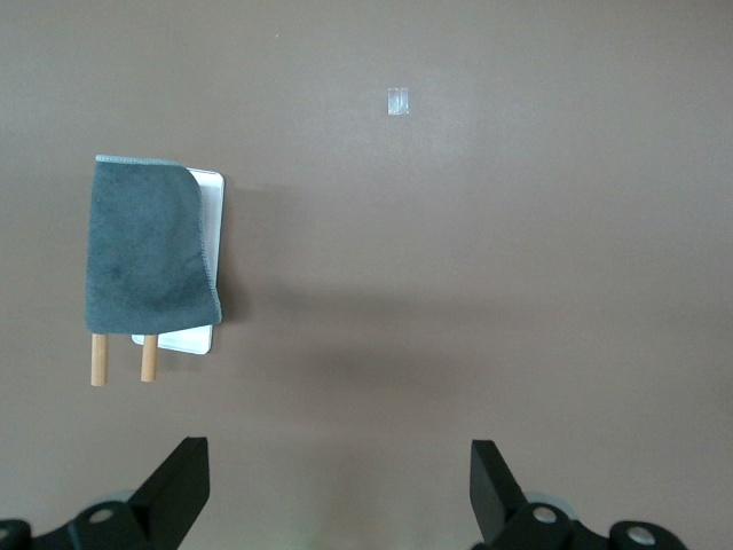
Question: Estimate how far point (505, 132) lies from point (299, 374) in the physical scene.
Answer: approximately 39.8 centimeters

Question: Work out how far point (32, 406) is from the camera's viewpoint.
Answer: approximately 62.1 centimeters

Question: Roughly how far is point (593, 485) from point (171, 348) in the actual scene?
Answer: approximately 60.0 centimeters

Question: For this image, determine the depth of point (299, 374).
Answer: approximately 59.0 centimeters

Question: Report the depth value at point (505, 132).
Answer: approximately 52.1 centimeters

